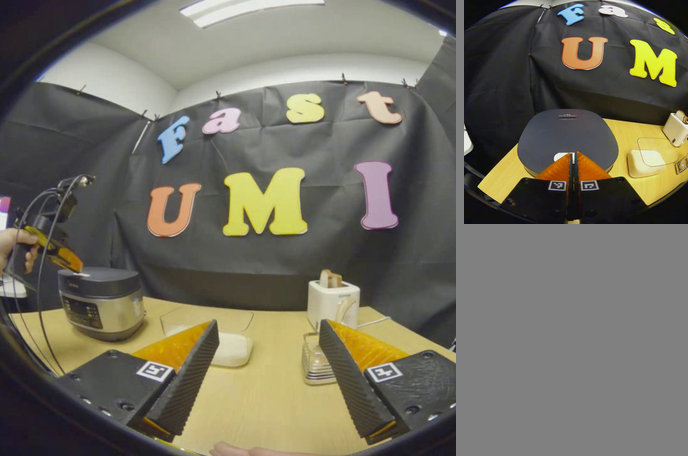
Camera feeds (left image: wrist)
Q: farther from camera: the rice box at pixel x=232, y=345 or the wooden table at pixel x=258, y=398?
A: the rice box
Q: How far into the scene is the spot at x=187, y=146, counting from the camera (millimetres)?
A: 1129 millimetres
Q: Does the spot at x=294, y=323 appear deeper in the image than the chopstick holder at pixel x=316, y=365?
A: yes
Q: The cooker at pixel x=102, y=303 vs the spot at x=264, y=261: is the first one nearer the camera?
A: yes
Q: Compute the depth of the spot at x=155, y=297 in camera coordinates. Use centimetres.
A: 99.3 centimetres
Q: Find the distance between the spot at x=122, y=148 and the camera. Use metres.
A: 1.190 metres
